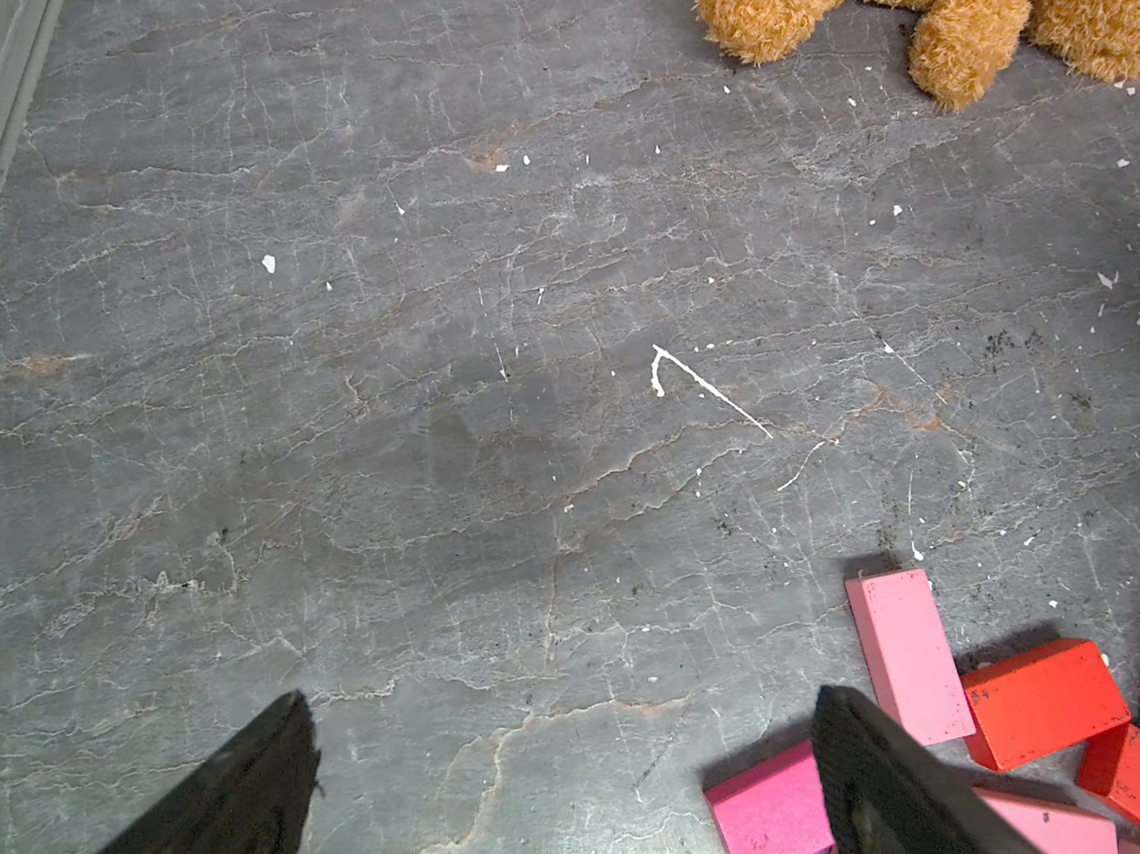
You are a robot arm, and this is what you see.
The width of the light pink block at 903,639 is 3 cm.
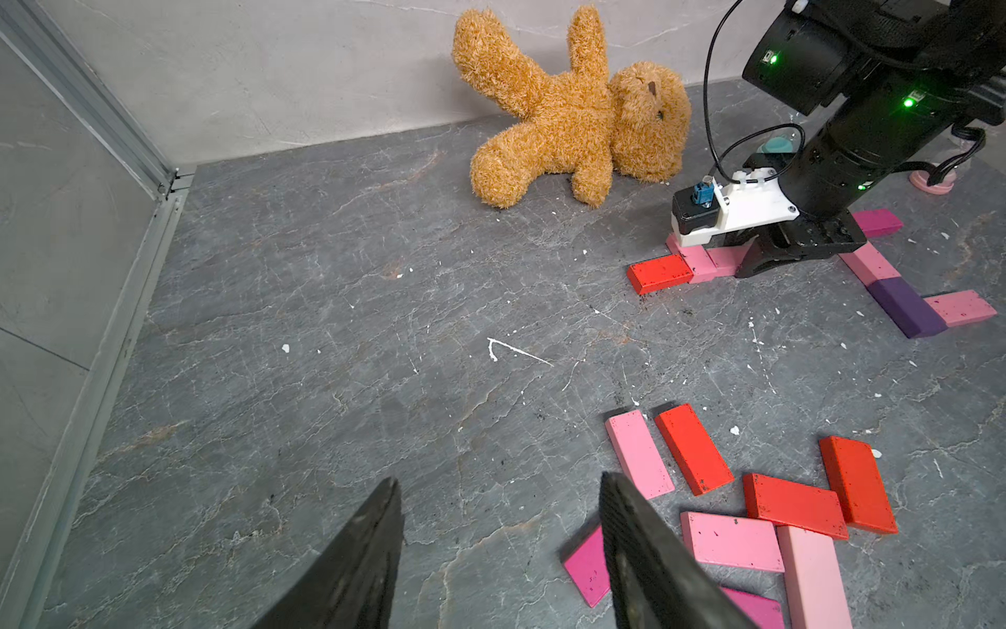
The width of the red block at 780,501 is 3 cm.
